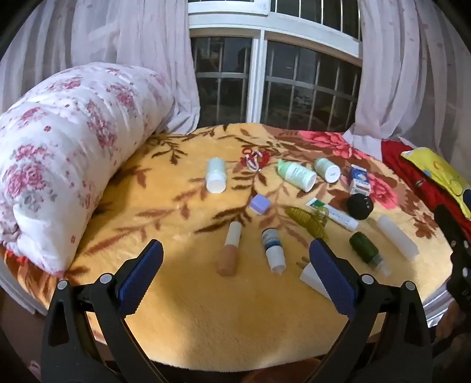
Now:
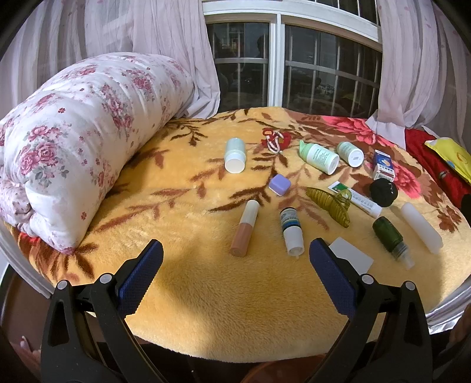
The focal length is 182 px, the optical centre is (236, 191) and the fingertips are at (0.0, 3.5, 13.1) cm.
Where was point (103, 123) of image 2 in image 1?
[88, 143]
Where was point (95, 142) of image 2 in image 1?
[81, 163]
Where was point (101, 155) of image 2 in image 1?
[87, 177]
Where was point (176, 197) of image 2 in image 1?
[161, 218]
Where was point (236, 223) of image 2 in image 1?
[222, 244]
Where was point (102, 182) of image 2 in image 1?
[88, 204]
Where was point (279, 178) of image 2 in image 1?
[259, 197]
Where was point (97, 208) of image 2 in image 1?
[84, 229]
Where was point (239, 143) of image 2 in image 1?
[220, 163]
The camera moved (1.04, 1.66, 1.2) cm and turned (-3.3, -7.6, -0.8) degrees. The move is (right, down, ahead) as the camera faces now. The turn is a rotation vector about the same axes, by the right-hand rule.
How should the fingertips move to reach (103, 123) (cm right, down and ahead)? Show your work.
Same point in image 1: (88, 143)
Lens distortion: too large to triangulate
Estimated depth ≈ 20.1 cm
Right of the camera ≈ -19.8 cm
Down from the camera ≈ -10.1 cm
Offset = (right, down, depth) - fingertips = (-19.8, -10.1, 20.1) - (0.0, 3.5, 13.1) = (-19.8, -13.6, 7.0) cm
Between the fingers? no
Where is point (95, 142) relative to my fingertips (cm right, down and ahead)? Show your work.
Same point in image 1: (81, 163)
Lens distortion: too large to triangulate
Estimated depth ≈ 18.5 cm
Right of the camera ≈ -19.3 cm
Down from the camera ≈ -6.7 cm
Offset = (right, down, depth) - fingertips = (-19.3, -6.7, 18.5) - (0.0, 3.5, 13.1) = (-19.3, -10.2, 5.4) cm
Between the fingers? no
